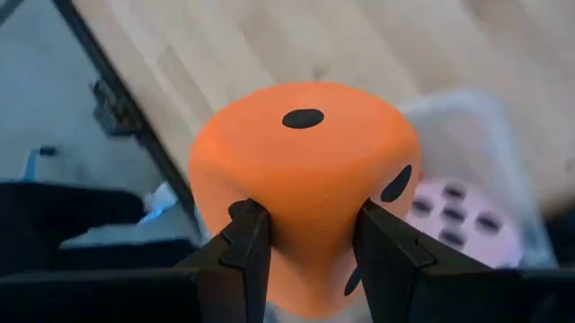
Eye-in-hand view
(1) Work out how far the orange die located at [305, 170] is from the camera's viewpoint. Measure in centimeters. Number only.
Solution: 9.4
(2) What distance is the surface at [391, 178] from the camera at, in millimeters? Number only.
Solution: 108
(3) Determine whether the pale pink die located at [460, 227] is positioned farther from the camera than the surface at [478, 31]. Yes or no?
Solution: no
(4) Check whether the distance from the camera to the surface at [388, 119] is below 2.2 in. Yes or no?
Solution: no
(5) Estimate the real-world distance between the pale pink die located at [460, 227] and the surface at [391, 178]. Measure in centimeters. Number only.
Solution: 16.0
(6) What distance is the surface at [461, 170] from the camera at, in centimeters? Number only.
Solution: 35.2
